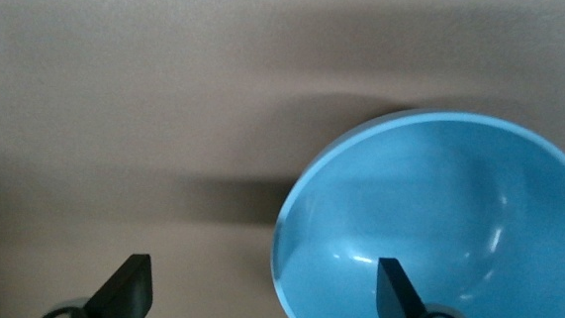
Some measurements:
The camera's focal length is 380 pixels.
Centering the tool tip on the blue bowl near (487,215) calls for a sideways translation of 11.4 centimeters to the right.
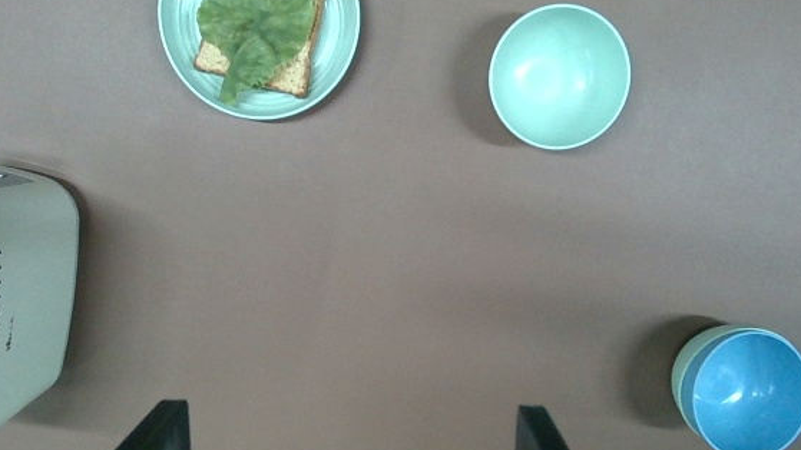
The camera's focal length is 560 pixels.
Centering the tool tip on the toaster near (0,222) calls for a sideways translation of 32.1 centimeters to the left.
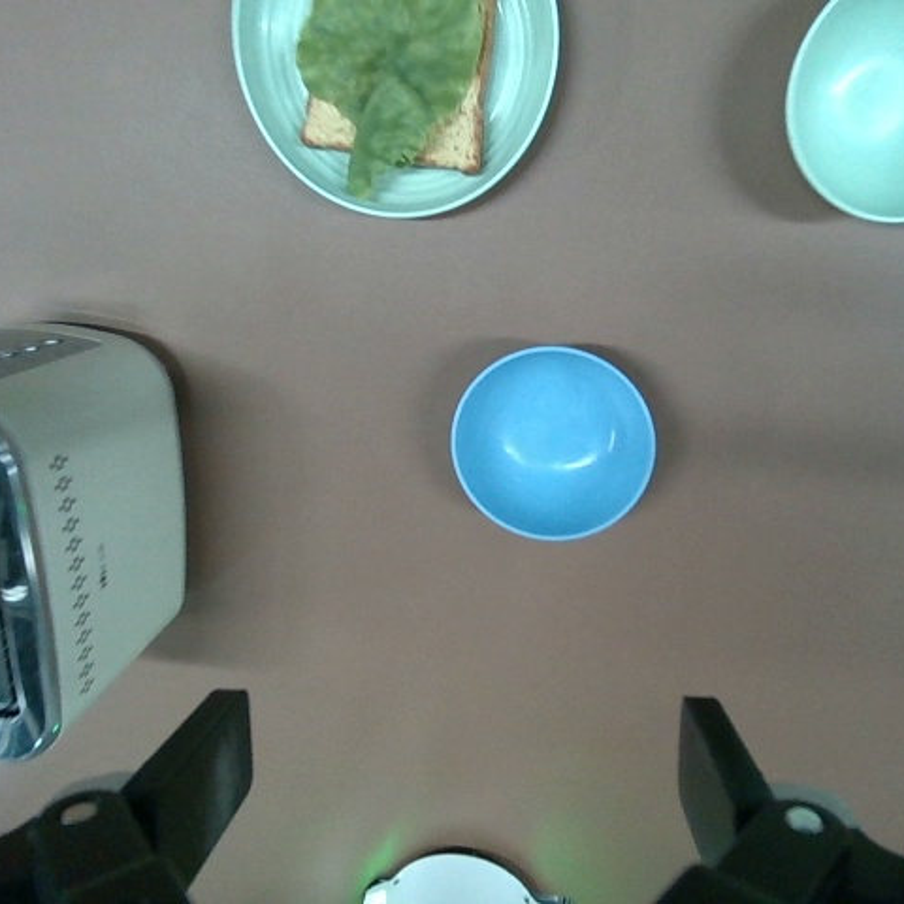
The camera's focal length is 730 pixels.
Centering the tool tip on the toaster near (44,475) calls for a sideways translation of 25.4 centimeters to the left.
